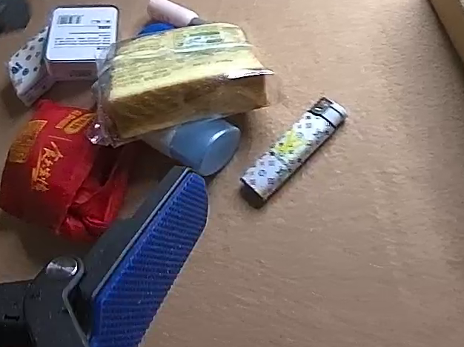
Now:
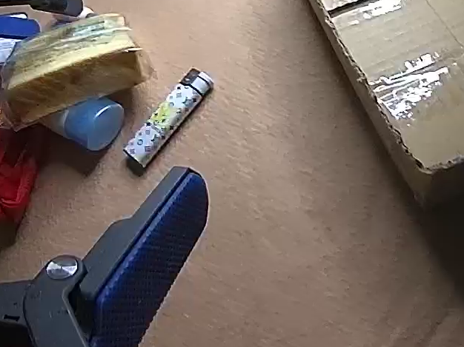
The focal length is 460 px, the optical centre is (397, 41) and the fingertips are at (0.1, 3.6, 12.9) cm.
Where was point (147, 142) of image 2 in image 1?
[270, 174]
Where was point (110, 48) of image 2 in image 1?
[234, 67]
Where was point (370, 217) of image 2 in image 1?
out of view
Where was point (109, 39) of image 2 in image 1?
[232, 56]
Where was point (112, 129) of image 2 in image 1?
[225, 153]
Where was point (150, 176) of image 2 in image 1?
[270, 210]
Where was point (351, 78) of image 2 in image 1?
out of view
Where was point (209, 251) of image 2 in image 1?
[342, 298]
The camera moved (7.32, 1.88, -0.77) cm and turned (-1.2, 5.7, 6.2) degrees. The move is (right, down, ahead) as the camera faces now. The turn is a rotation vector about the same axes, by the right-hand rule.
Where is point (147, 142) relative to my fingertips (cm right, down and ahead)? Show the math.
In image 1: (270, 174)
Lens distortion: too large to triangulate
Depth ≈ 27.4 cm
Right of the camera ≈ -17.0 cm
Down from the camera ≈ 6.9 cm
From the fingertips = (right, down, depth) - fingertips = (-17.0, 6.9, 27.4) - (0.1, 3.6, 12.9) = (-17.1, 3.3, 14.5) cm
Between the fingers? no
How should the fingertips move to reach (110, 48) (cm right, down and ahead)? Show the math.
In image 1: (234, 67)
Lens distortion: too large to triangulate
Depth ≈ 27.9 cm
Right of the camera ≈ -20.3 cm
Down from the camera ≈ 0.5 cm
From the fingertips = (right, down, depth) - fingertips = (-20.3, 0.5, 27.9) - (0.1, 3.6, 12.9) = (-20.4, -3.1, 15.0) cm
Between the fingers? no
